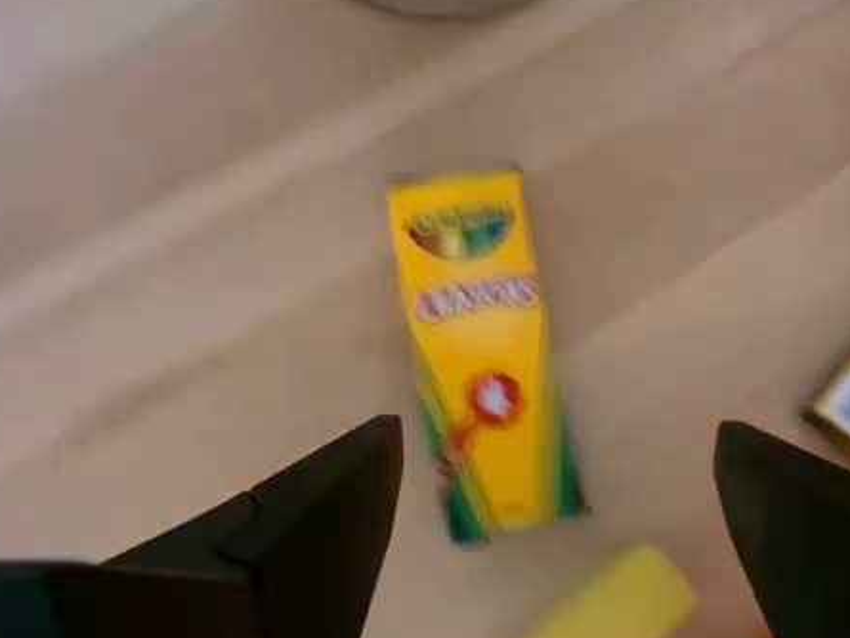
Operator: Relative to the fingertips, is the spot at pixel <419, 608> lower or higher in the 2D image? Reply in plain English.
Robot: The spot at pixel <419, 608> is lower in the 2D image.
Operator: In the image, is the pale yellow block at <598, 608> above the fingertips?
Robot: No.
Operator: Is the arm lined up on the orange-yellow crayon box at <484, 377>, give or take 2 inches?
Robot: Yes.
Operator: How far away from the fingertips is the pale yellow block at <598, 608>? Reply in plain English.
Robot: The pale yellow block at <598, 608> lies roughly 3.3 inches from the fingertips.
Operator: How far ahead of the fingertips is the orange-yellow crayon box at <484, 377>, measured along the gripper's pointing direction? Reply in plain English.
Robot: The approach-axis offset between the TCP and the orange-yellow crayon box at <484, 377> is 2.2 inches.
